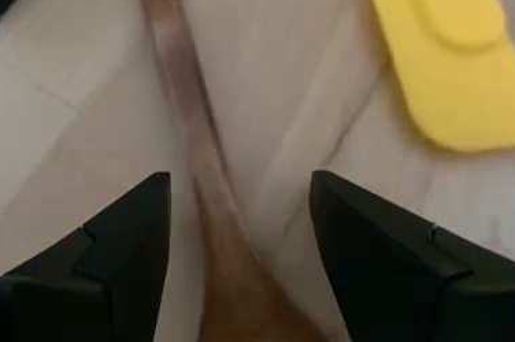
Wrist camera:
Query: Move the jaws to point at the thin wooden spoon: how far each way?
A: 3 mm to the right, then 24 mm up B: 3 mm to the right, then 24 mm down
Result: B
